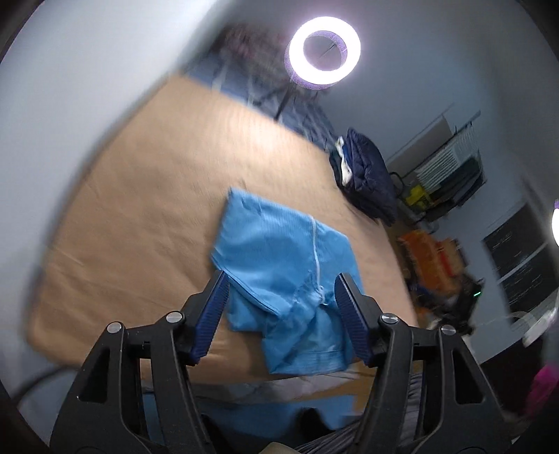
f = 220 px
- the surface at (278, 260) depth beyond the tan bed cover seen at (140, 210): 8.7 cm.
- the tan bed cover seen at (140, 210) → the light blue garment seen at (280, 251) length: 23.1 cm.
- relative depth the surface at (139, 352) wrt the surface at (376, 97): -167.9 cm.
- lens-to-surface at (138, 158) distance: 30.0 cm.
